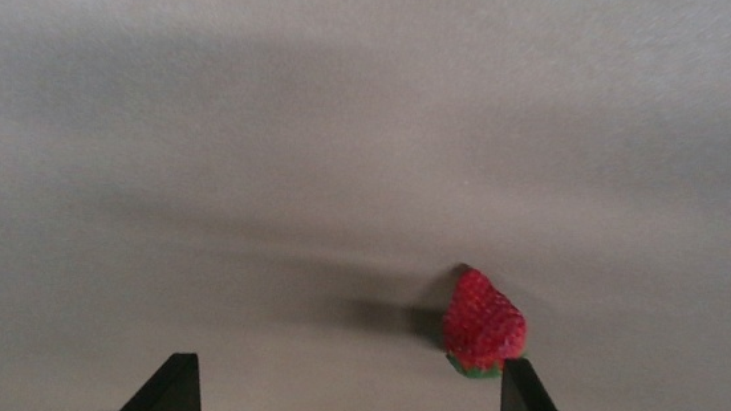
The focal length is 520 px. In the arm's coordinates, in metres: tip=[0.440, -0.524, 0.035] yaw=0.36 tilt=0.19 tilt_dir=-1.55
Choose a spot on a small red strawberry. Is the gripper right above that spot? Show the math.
Small red strawberry: at (483, 329)
Spot straight below the gripper: (364, 320)
Error right in the picture: about 0.045 m
Error up in the picture: about 0.009 m
Picture right, in the arm's axes = (cos(yaw), sin(yaw)) = (cos(0.36), sin(0.36)) = (0.936, 0.352)
Picture up, in the arm's axes = (-sin(yaw), cos(yaw)) = (-0.352, 0.936)
Move = error right * picture right + error up * picture up = 0.045 * (0.936, 0.352) + 0.009 * (-0.352, 0.936) = (0.039, 0.024) m
New position = tip + move = (0.440, -0.524) + (0.039, 0.024) = (0.479, -0.500) m
Length of the move = sqrt(0.039^2 + 0.024^2) = 0.046 m
Lined up (within 0.02 m)? 0.046 >= 0.02, so no
